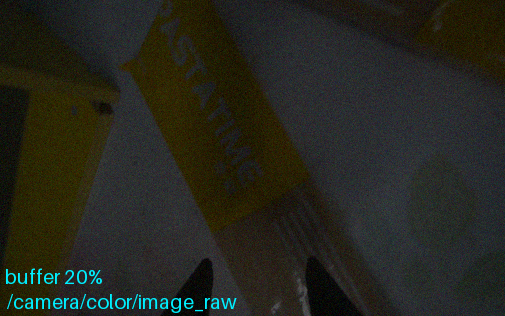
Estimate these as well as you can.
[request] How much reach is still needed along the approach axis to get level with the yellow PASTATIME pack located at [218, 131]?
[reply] 7.6 centimetres.
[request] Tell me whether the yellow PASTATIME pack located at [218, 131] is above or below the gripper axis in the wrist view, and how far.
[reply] 4.6 centimetres up.
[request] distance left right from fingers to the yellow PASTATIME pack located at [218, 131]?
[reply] 2.8 centimetres to the left.
